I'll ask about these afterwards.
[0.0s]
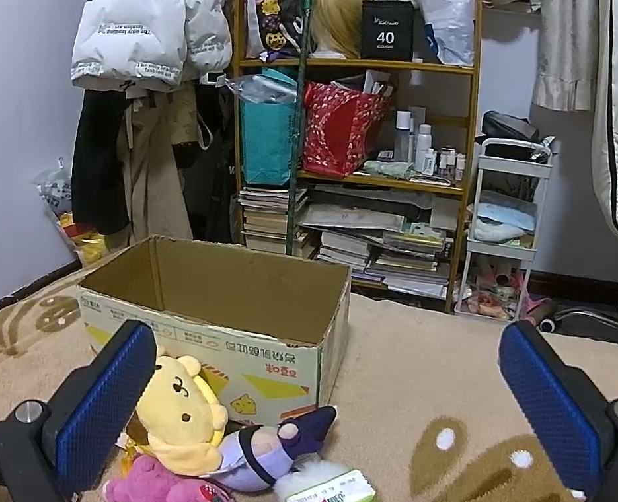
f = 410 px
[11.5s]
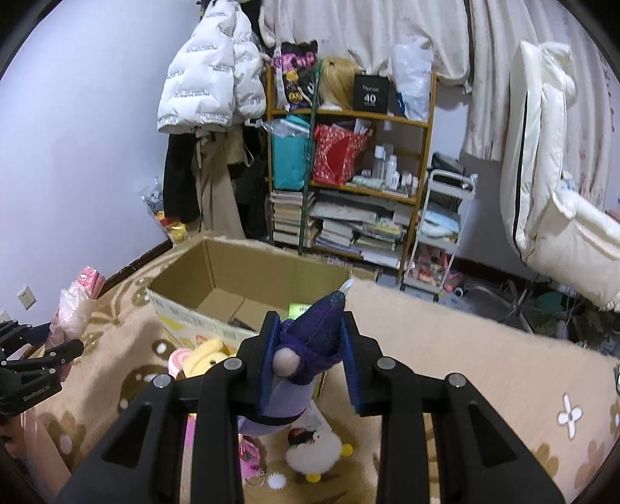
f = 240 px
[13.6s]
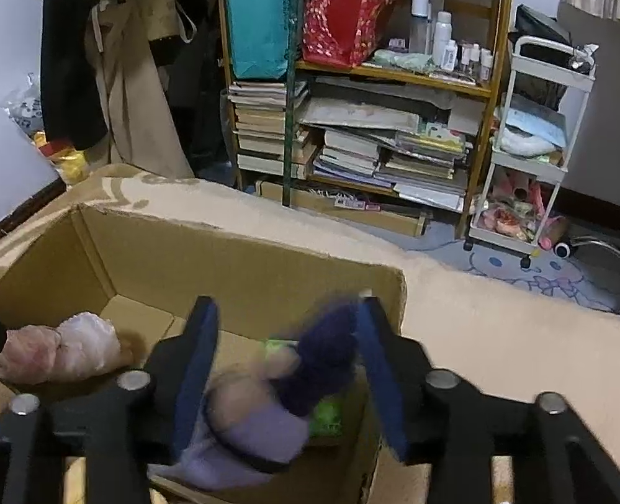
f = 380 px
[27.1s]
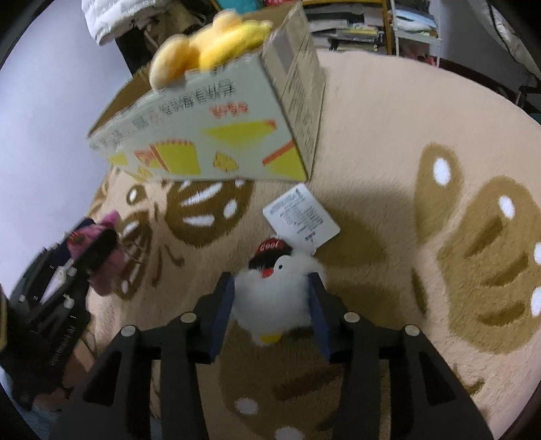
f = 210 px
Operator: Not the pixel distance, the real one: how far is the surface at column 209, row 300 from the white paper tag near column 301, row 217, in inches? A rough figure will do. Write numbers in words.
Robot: Four inches.
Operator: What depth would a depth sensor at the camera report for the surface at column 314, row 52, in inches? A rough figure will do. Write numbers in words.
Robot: Six inches.
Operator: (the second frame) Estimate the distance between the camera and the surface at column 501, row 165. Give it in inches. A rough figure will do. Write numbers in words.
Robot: Thirty-three inches.
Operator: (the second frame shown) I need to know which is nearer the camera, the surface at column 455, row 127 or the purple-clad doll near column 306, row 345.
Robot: The purple-clad doll near column 306, row 345.
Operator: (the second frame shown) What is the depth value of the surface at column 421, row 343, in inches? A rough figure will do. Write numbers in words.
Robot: Fourteen inches.
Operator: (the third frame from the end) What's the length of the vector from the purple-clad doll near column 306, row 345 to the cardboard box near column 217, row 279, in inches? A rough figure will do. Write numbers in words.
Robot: Fourteen inches.
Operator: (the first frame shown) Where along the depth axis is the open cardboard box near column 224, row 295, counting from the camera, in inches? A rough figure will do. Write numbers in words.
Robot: Nineteen inches.
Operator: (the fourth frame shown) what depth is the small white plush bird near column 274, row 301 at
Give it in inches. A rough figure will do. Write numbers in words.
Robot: Four inches.
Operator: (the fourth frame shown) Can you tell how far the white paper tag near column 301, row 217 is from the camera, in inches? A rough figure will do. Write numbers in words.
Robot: Six inches.
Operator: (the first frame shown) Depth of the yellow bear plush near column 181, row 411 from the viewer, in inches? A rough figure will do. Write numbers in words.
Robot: Eleven inches.
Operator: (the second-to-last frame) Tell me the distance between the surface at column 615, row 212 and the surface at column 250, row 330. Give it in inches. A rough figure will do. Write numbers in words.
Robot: Fifty-three inches.
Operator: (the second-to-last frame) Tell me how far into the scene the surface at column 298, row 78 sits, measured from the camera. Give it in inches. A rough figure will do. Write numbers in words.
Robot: Thirty-five inches.
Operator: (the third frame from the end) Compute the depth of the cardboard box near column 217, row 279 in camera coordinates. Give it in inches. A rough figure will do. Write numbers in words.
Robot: Sixteen inches.
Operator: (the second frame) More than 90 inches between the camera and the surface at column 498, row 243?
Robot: No.
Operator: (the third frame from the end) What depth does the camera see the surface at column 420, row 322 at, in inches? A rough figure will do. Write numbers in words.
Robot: Fifteen inches.
